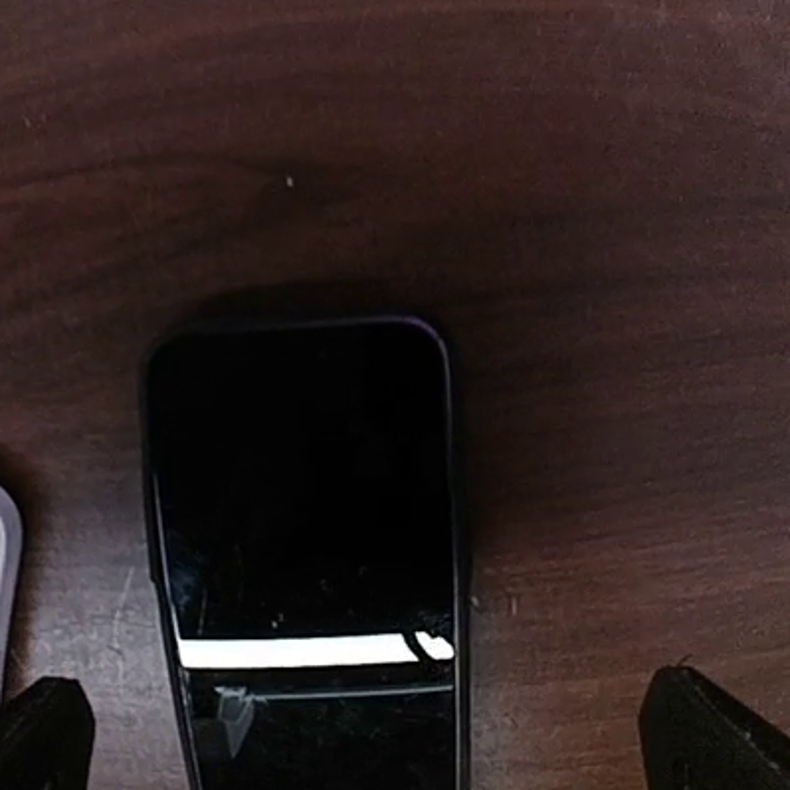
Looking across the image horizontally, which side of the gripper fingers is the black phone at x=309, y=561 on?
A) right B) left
B) left
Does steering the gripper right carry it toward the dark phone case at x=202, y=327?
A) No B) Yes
A) No
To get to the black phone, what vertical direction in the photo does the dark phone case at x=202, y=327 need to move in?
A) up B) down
B) down
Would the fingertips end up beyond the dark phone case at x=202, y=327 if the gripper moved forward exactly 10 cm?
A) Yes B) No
A) Yes
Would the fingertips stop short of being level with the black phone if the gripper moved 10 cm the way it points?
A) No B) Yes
A) No
